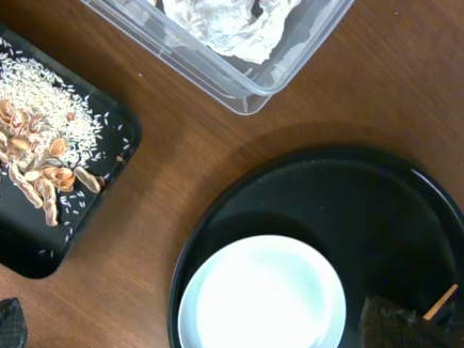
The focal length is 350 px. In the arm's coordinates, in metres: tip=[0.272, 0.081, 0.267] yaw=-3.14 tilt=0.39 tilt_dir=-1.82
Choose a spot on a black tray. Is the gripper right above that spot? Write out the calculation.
Black tray: at (342, 198)
Spot straight below the gripper: (168, 202)
Offset right in the image ~ 0.195 m
Offset up in the image ~ 0.007 m
Image right, in the arm's axes = (cos(yaw), sin(yaw)) = (cos(-3.14), sin(-3.14)) = (-1.000, -0.002)
Image up, in the arm's axes = (-sin(yaw), cos(yaw)) = (0.002, -1.000)
Move = offset right * image right + offset up * image up = 0.195 * (-1.000, -0.002) + 0.007 * (0.002, -1.000) = (-0.195, -0.007) m
Goal = tip + move = (0.272, 0.081) + (-0.195, -0.007) = (0.077, 0.074) m
Distance to move = sqrt((-0.195)**2 + (-0.007)**2) = 0.195 m
Lined up (within 0.02 m)? 0.195 >= 0.02, so no
